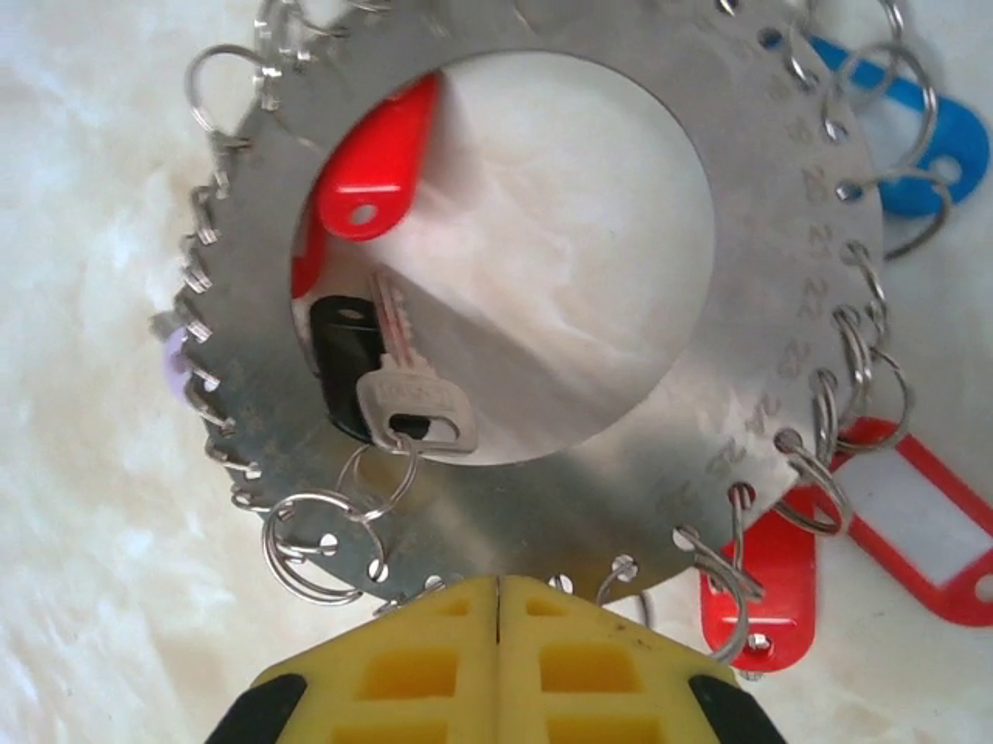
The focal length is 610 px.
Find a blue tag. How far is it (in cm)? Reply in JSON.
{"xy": [959, 140], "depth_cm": 11.3}
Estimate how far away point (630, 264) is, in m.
0.132
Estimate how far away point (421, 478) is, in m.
0.115
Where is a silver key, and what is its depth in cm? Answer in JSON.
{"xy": [405, 386], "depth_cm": 12.3}
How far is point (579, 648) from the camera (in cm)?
7.1
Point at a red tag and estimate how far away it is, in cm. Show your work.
Location: (922, 523)
Endpoints: (888, 571), (967, 486)
Apparent span = √((967 - 888)² + (571 - 486)²) = 116 px
Physical span ≈ 2.2 cm
Distance = focal length · physical span / apparent span = 610 · 2.2 / 116 = 11.6 cm
